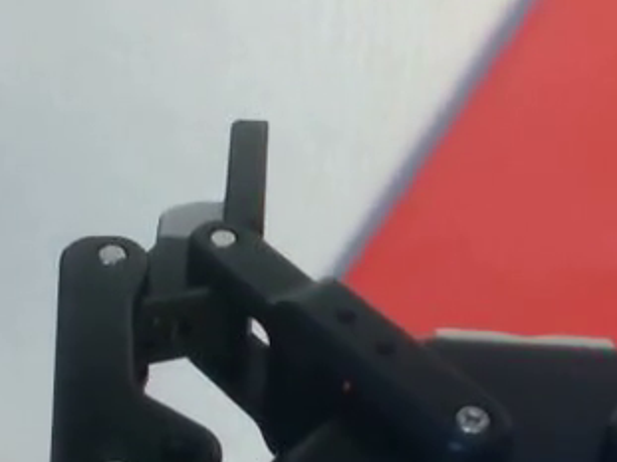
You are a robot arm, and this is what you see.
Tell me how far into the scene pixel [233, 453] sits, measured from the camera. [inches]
Its depth is about 28.5 in.

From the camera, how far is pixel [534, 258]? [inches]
The depth is 25.0 in.

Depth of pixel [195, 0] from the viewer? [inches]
21.6 in, roughly.

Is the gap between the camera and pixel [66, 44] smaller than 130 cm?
Yep.

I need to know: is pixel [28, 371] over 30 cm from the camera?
Yep.

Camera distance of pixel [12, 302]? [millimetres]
654 mm.

